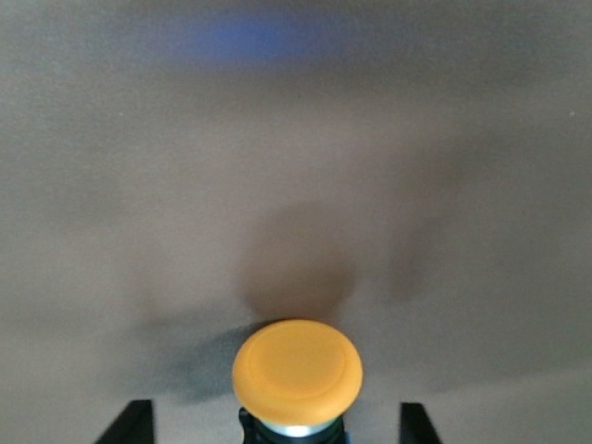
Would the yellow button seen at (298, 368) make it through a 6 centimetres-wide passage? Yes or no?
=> Yes
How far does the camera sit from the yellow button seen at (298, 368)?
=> 13.6 centimetres or so.
